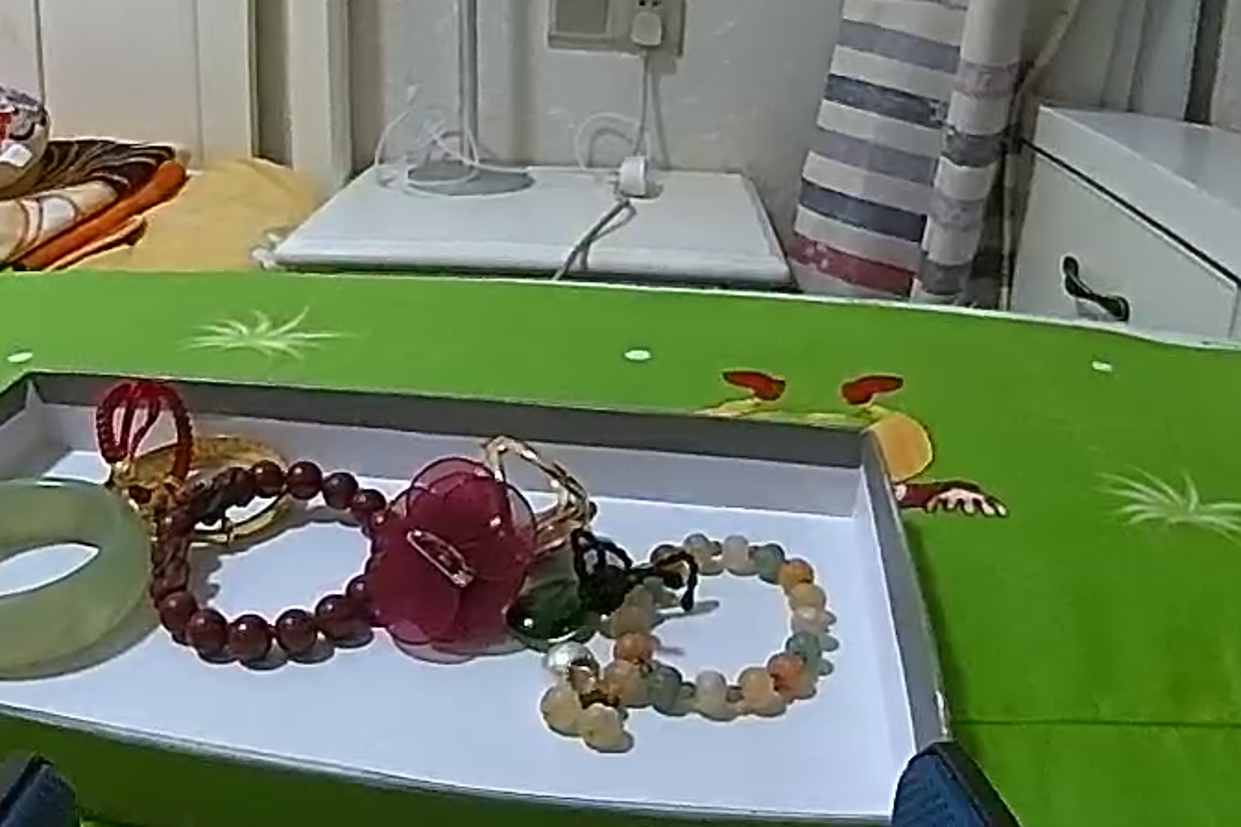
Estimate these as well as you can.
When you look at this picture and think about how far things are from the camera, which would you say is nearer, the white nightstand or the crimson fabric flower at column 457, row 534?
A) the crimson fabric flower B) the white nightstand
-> A
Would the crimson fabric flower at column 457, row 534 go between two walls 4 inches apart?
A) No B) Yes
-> B
